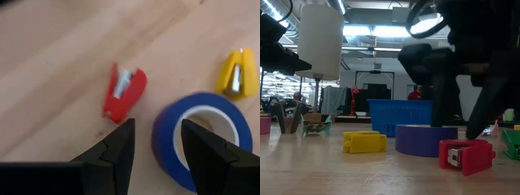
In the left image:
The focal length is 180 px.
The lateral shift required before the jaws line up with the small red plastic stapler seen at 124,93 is two centimetres to the left.
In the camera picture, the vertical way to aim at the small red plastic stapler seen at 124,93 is up.
